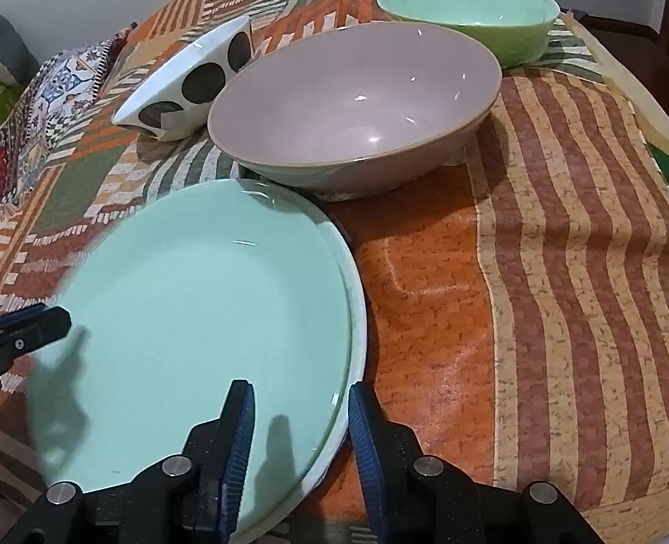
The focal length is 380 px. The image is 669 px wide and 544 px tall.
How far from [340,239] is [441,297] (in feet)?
0.158

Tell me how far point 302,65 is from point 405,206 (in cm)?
13.0

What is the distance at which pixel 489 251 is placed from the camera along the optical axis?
164 mm

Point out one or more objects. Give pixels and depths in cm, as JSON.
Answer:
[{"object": "white plate", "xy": [352, 287], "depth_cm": 14.7}, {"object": "green bowl", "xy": [471, 12], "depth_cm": 27.2}, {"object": "table", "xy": [558, 237], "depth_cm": 15.7}, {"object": "pink bowl", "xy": [358, 106], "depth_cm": 23.3}]

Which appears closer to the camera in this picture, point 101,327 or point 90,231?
point 101,327

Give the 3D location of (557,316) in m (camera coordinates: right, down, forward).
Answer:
(0.091, 0.016, 0.138)

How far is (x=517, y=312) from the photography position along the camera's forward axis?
141mm

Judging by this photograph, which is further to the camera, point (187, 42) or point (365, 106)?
point (187, 42)

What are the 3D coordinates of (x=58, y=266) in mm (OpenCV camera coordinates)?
(-225, -9, 258)

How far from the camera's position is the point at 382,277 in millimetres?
166

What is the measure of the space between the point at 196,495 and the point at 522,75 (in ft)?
0.958

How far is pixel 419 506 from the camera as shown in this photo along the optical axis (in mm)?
65

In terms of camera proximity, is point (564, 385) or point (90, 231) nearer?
point (564, 385)

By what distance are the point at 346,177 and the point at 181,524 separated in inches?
5.18

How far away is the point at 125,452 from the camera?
0.139 meters

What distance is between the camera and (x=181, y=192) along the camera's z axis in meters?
0.207

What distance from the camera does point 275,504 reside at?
11.3 cm

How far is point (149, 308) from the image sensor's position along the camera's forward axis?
0.184m
